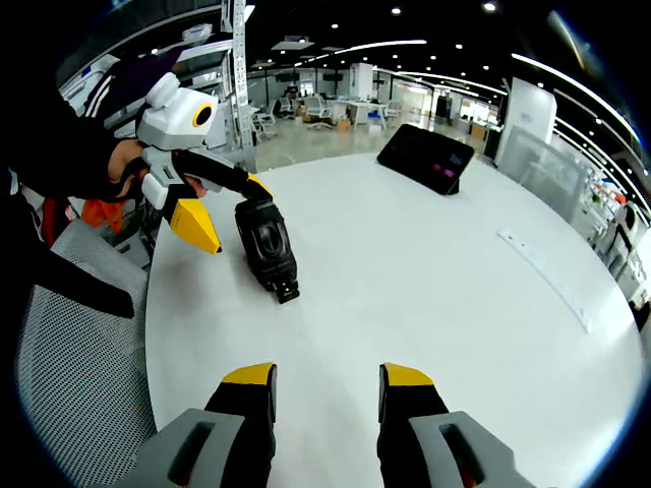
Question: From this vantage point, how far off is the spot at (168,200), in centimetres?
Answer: 12.4

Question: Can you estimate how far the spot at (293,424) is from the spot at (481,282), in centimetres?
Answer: 28.0

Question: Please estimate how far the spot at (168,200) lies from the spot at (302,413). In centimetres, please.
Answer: 19.9

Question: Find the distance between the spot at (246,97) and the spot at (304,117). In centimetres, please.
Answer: 413.7

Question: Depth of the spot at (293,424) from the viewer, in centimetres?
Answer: 13.8

